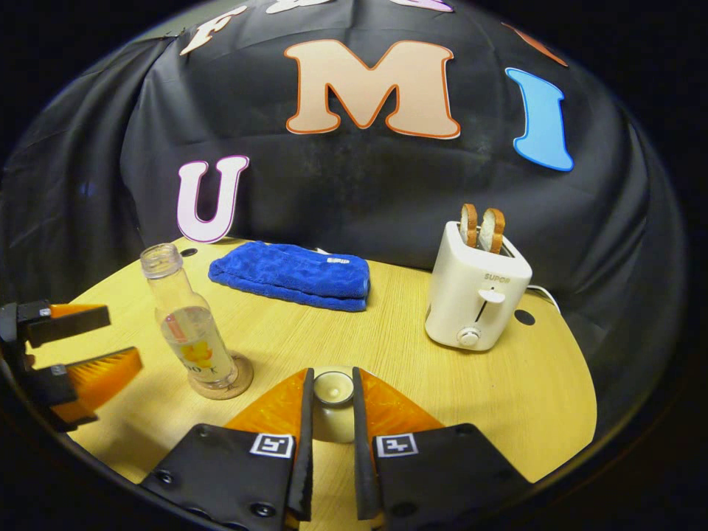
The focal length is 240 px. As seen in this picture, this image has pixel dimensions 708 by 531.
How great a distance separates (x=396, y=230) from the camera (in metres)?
0.552

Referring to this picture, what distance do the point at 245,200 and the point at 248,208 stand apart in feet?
0.088

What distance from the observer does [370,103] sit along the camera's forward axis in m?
0.399

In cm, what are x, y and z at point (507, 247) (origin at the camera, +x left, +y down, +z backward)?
(-26.1, -3.6, -34.0)

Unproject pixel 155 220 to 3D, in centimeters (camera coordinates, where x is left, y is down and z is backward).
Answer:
(69.1, -18.8, -60.1)

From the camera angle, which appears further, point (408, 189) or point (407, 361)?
point (408, 189)

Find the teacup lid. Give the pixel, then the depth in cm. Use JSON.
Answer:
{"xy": [332, 391], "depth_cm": 12.1}

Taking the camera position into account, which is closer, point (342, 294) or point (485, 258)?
point (485, 258)

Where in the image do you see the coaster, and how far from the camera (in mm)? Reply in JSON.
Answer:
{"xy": [238, 382], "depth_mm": 235}

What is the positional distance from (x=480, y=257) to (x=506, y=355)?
0.202 metres

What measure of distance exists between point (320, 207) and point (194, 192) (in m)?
0.431

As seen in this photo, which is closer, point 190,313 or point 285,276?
point 190,313

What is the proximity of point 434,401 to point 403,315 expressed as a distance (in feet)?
0.637

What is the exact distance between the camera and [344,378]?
12.8cm

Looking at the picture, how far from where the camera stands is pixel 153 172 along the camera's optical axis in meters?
0.542

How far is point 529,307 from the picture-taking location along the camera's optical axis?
0.432m

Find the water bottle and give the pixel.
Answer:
(186, 328)

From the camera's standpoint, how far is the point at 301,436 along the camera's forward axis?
2.72 inches

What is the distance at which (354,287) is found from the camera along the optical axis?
40.7cm

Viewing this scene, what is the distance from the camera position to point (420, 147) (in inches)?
17.20
